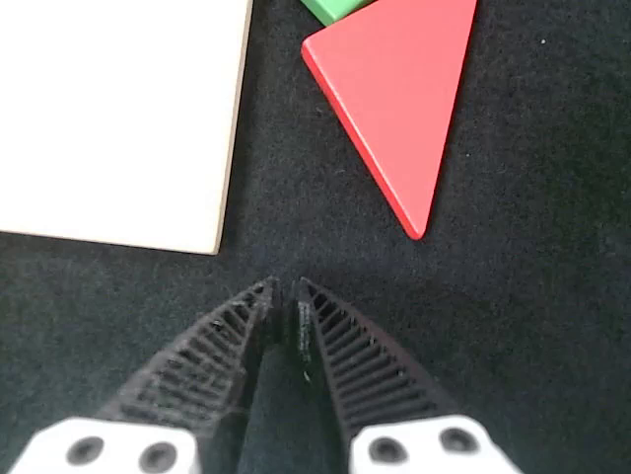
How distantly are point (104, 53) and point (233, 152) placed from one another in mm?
49

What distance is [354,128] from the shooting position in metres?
0.137

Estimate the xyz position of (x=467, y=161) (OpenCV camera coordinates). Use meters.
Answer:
(0.050, -0.022, 0.142)

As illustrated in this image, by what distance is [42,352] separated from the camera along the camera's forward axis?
13.2cm

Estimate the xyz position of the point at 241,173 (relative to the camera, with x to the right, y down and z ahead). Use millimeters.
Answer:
(-21, -18, 138)

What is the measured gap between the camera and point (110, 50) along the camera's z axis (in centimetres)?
13.6

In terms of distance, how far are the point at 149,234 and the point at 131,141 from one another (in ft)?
0.093

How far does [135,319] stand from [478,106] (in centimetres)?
12.5

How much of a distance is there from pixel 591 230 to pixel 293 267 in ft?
0.311

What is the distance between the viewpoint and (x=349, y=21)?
0.138 metres

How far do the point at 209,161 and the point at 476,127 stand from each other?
84 millimetres

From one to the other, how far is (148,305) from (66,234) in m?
0.031

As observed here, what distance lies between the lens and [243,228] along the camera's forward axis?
137 millimetres

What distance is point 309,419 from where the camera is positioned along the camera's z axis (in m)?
0.134

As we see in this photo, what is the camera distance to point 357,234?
13.9 cm

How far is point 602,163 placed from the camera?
5.65 inches

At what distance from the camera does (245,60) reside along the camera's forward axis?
14.0 cm

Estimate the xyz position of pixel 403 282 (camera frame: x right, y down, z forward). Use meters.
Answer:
(0.029, 0.016, 0.138)
